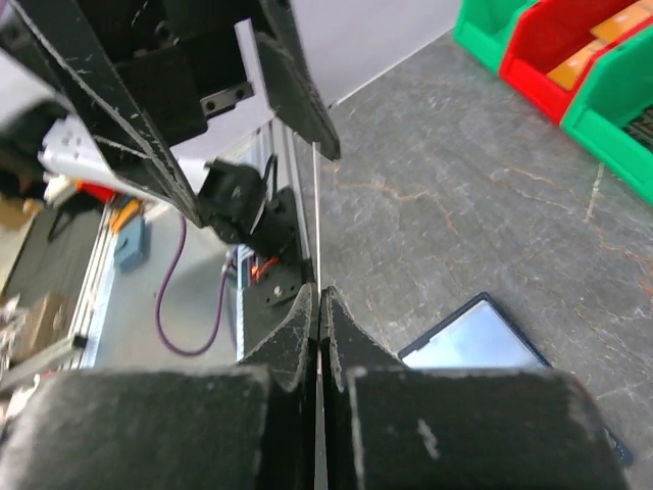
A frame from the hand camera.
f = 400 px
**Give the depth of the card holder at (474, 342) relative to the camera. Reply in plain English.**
In this image, the depth of the card holder at (474, 342) is roughly 0.355 m.

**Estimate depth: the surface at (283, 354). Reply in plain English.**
In camera coordinates, the surface at (283, 354) has a depth of 0.084 m.

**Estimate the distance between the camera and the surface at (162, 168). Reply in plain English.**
The scene depth at the surface at (162, 168) is 0.172 m.

